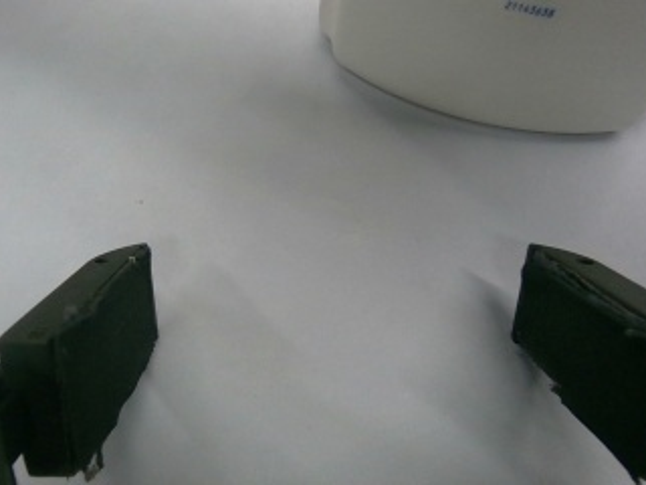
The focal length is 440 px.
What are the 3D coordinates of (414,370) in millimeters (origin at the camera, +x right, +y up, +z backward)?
(20, -28, -99)

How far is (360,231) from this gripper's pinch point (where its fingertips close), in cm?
1.2

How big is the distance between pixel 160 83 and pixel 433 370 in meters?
0.114

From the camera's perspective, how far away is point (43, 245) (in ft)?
0.354

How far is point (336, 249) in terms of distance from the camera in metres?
0.111

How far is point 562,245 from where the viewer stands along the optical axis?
11.2 cm

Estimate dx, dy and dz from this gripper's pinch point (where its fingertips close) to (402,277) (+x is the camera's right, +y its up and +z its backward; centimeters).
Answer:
(1.7, -0.2, 0.4)

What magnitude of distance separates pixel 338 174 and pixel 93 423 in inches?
3.27

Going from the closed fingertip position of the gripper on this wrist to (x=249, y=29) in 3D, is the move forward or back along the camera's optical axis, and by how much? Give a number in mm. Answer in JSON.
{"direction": "forward", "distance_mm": 34}

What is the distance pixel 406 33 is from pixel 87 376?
0.350 feet

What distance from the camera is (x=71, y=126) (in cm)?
12.5

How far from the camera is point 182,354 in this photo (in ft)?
0.320

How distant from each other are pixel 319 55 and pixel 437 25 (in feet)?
0.146

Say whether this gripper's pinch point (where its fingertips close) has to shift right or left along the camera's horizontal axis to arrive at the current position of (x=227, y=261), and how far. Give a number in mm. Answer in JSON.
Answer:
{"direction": "left", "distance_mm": 26}

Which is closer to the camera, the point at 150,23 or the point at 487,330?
the point at 487,330

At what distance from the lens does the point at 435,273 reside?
109mm

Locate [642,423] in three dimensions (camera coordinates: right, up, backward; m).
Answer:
(0.044, -0.025, -0.063)

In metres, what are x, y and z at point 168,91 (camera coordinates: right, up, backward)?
(-0.048, 0.047, -0.133)

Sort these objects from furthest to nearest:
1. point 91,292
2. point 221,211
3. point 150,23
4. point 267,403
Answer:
point 150,23 > point 221,211 > point 267,403 > point 91,292

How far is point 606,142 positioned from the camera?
0.426ft

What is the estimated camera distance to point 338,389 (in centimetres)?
9.6

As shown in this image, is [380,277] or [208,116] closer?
[380,277]

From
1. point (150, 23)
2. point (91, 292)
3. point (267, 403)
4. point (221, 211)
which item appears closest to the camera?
point (91, 292)

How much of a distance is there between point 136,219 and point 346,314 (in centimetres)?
6.0

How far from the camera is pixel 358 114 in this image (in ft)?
0.432

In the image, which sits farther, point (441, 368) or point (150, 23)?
point (150, 23)

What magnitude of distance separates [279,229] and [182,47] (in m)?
0.076
